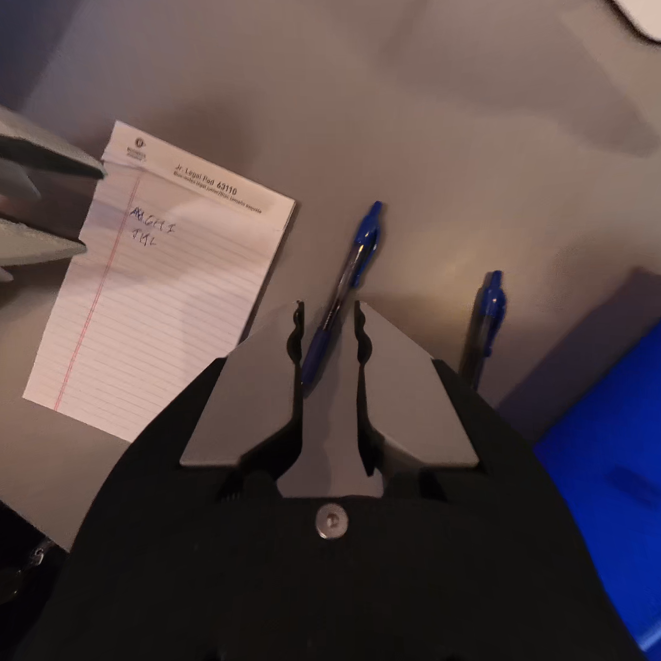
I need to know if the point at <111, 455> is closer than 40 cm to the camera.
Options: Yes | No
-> Yes
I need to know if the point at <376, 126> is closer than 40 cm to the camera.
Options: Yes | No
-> Yes
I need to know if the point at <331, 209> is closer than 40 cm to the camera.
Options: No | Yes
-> Yes
